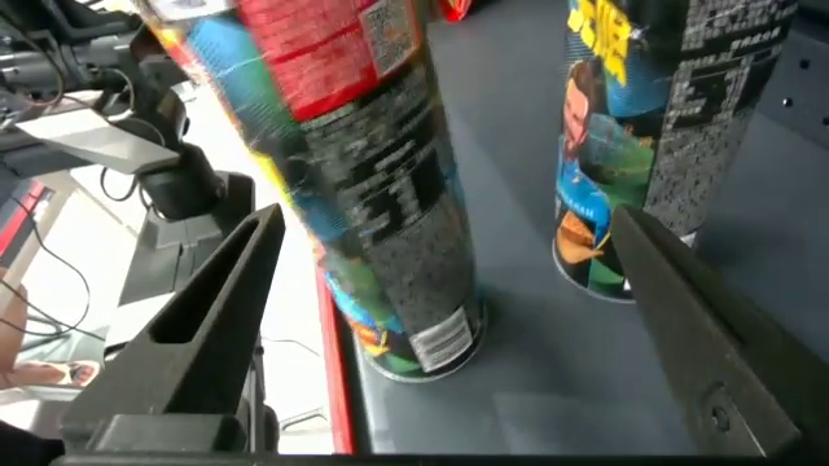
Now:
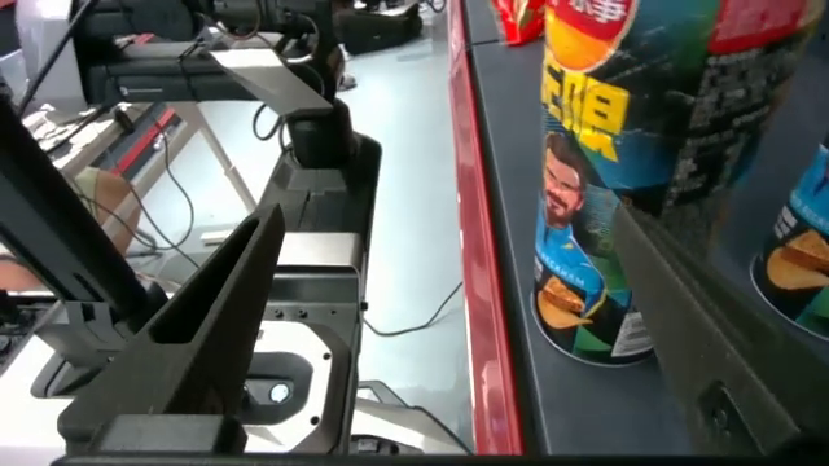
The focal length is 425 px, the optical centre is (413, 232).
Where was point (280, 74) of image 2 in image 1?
[107, 134]
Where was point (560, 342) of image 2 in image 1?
[382, 368]
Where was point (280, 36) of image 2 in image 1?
[97, 93]
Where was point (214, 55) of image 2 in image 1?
[21, 126]
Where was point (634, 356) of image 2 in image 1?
[448, 365]
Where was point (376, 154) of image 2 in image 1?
[248, 189]
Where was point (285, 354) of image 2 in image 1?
hidden
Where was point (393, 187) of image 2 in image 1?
hidden
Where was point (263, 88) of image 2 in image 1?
[94, 151]
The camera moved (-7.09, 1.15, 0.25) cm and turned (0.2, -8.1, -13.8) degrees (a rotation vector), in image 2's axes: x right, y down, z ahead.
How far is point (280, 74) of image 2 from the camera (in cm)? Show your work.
Match in image 1: (107, 134)
Lens distortion: small
Corrected for the turn = (107, 134) rotated by (-0.2, 8.1, 13.8) degrees = (218, 86)
Shift in x = 218 - 280 = -62 px
Pixels from centre = 218 - 413 = -195 px
Depth = (focal length * move right - pixels from centre * move ahead) / shift = (425 * (-7.09) - (-195) * 0.25) / (-62) = (-3013.25 - (-48.75)) / (-62) = -2964.5 / (-62) = 47.8 cm
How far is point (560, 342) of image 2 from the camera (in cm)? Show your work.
Match in image 1: (382, 368)
Lens distortion: small
Corrected for the turn = (382, 368) rotated by (-0.2, 8.1, 13.8) degrees = (410, 365)
Shift in x = 410 - 560 = -150 px
Pixels from centre = 410 - 413 = -3 px
Depth = (focal length * move right - pixels from centre * move ahead) / shift = (425 * (-7.09) - (-3) * 0.25) / (-150) = (-3013.25 - (-0.75)) / (-150) = -3012.5 / (-150) = 20.1 cm
